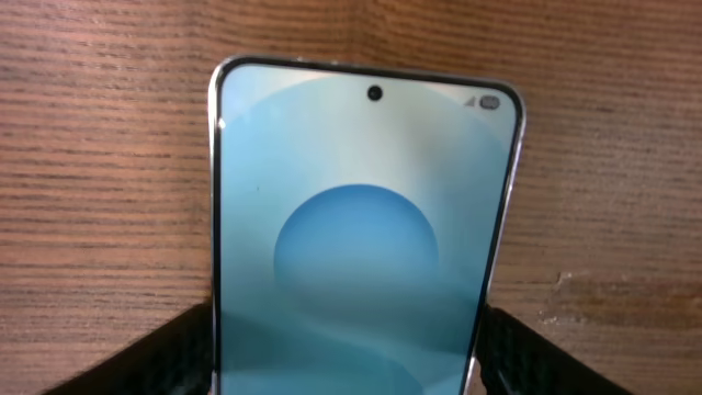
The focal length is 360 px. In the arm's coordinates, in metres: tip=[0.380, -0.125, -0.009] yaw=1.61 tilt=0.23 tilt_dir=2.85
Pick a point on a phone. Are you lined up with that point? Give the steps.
Phone: pixel (364, 154)
Spot straight below the gripper: (348, 324)
Offset right in the image ≈ 0.003 m
Offset up in the image ≈ 0.046 m
Image right, in the arm's axes = (cos(yaw), sin(yaw)) = (cos(1.61), sin(1.61)) = (-0.039, 0.999)
Image up, in the arm's axes = (-sin(yaw), cos(yaw)) = (-0.999, -0.039)
Move = offset right * image right + offset up * image up = 0.003 * (-0.039, 0.999) + 0.046 * (-0.999, -0.039) = (-0.046, 0.001) m
Goal = tip + move = (0.380, -0.125) + (-0.046, 0.001) = (0.334, -0.124) m
Distance to move = sqrt((-0.046)^2 + 0.001^2) = 0.046 m
Lined up (within 0.02 m)? 0.046 >= 0.02, so no
